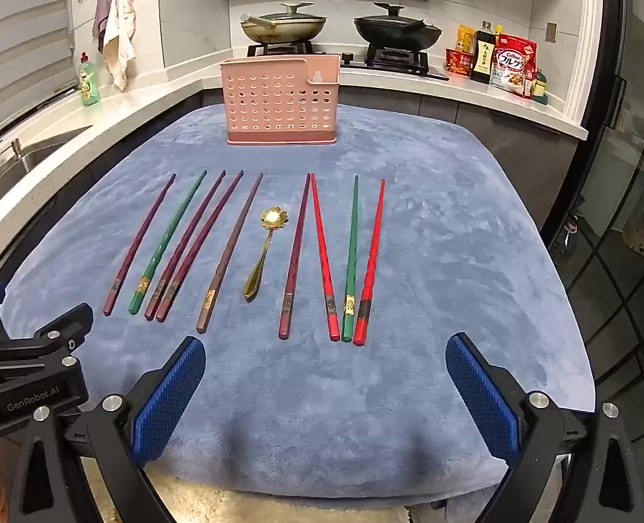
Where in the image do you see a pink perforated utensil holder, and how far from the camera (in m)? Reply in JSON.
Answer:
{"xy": [282, 99], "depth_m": 0.406}

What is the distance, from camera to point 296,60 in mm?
360

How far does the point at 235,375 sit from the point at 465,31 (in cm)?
149.2

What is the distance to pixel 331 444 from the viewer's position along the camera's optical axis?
16.3cm

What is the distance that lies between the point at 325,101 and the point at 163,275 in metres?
0.347

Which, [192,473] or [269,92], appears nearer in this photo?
[192,473]

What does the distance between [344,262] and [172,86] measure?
814mm

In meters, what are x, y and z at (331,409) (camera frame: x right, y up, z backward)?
(0.006, -0.098, -0.180)

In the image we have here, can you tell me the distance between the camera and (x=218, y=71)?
81.5cm

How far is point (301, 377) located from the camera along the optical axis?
197 mm

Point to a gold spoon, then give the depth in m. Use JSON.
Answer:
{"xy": [263, 255], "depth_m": 0.278}

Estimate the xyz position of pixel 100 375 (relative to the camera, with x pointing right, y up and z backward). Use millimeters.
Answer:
(-180, -93, -179)

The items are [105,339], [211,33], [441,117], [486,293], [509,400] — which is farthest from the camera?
[211,33]

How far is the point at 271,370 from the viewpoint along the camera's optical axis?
0.199 meters

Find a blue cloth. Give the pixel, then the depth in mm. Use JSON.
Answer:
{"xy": [445, 246], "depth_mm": 294}

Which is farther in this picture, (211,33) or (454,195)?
(211,33)

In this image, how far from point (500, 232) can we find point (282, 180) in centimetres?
28.5

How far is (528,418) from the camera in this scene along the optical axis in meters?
0.060

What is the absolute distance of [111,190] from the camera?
1.214 ft

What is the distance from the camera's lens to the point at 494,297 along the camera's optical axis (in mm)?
248
